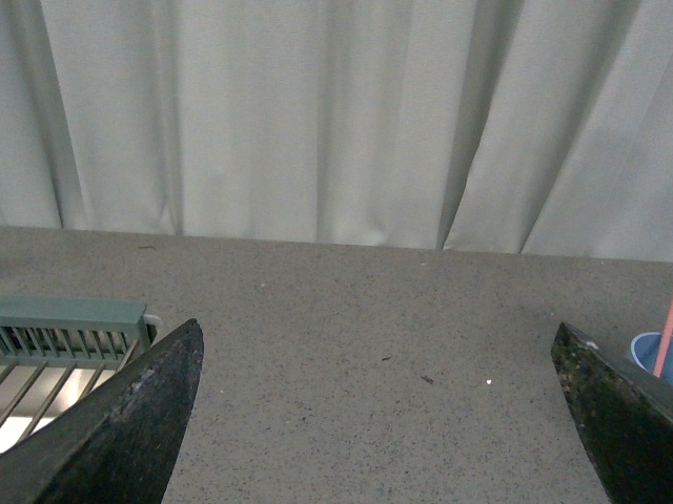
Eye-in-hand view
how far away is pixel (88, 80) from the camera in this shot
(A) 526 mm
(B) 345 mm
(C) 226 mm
(A) 526 mm
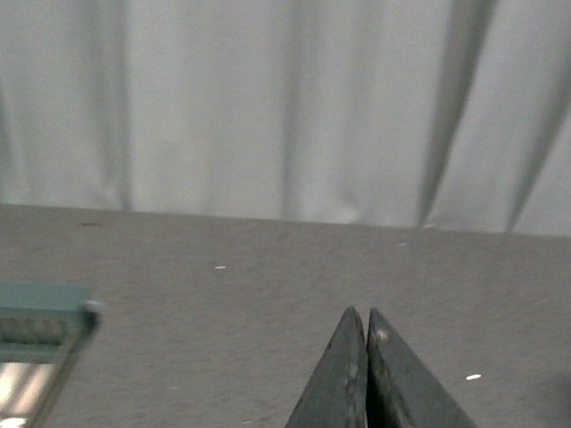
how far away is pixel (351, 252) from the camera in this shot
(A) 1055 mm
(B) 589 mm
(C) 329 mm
(B) 589 mm
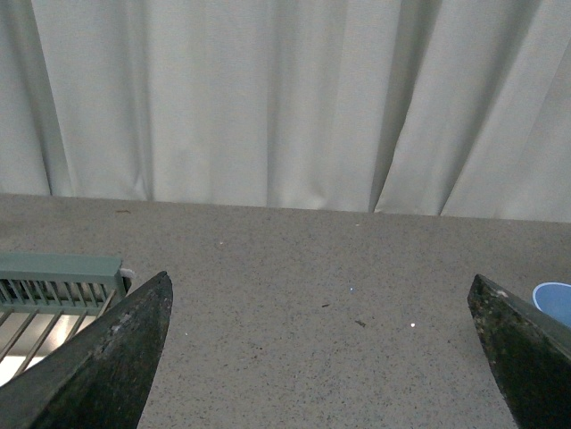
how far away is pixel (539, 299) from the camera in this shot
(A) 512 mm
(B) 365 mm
(B) 365 mm
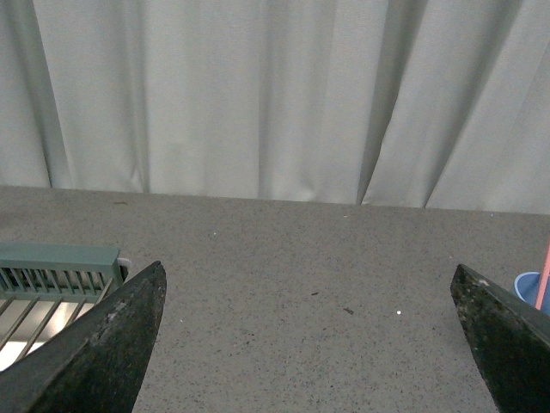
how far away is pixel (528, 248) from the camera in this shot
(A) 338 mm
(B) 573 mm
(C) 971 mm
(B) 573 mm
